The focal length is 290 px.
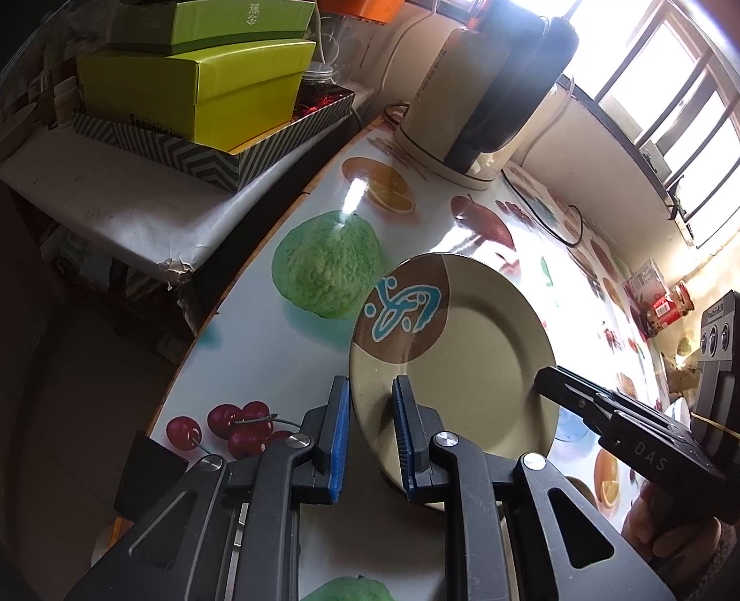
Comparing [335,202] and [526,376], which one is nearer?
[526,376]

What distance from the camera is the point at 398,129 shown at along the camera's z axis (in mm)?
313

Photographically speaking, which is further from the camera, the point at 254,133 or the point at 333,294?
the point at 254,133

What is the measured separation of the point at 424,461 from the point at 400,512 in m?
0.085

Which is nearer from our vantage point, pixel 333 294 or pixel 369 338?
pixel 369 338

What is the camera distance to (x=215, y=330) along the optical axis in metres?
0.139

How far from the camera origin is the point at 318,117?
0.240 m

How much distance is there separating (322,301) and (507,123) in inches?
8.07

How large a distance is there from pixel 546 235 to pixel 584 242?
167 millimetres

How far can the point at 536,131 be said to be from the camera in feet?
1.342

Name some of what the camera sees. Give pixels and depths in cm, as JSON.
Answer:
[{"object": "beige round ceramic plate", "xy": [464, 353], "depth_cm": 15.0}]

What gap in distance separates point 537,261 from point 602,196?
15.52 inches

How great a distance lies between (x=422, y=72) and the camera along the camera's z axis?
0.374 m

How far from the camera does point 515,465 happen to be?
0.065 metres

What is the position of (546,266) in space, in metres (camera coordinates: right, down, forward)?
(0.208, -0.042, 0.293)

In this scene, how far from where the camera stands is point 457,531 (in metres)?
0.043

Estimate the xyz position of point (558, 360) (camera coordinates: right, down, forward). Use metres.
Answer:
(0.174, 0.054, 0.221)

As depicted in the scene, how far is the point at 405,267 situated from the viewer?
0.145 meters
